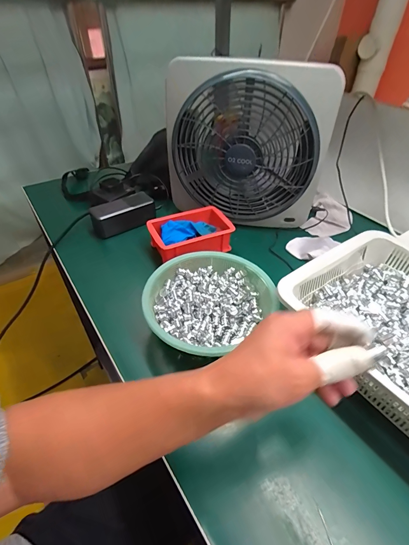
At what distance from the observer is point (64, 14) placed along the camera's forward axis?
107.0cm

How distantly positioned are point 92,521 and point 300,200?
66.0cm

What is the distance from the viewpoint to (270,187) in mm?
588

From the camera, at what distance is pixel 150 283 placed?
434 millimetres

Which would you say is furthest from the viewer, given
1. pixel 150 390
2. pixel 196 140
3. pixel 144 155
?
pixel 144 155

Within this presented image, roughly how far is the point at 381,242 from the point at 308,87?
0.924 feet

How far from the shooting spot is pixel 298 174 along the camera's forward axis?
0.56 m

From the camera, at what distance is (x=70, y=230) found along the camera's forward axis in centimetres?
61.2

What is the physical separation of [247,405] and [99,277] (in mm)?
517

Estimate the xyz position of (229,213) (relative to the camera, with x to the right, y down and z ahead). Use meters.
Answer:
(0.054, -0.131, 0.650)

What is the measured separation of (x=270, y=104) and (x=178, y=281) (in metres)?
0.34

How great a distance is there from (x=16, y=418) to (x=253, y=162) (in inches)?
19.76

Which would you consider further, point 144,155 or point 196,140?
point 144,155

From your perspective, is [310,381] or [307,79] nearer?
[310,381]

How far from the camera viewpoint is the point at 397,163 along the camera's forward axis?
649mm

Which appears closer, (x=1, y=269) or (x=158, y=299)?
(x=158, y=299)

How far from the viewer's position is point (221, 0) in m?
0.74

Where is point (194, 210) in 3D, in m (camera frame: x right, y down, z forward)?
(-0.021, -0.127, 0.609)

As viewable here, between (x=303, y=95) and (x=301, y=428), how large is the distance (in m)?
0.52

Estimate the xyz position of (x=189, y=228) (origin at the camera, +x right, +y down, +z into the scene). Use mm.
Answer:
(-27, -82, 551)

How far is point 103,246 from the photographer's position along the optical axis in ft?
2.10

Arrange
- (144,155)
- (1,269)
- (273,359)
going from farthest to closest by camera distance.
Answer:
(1,269) → (144,155) → (273,359)

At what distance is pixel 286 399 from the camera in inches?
9.11
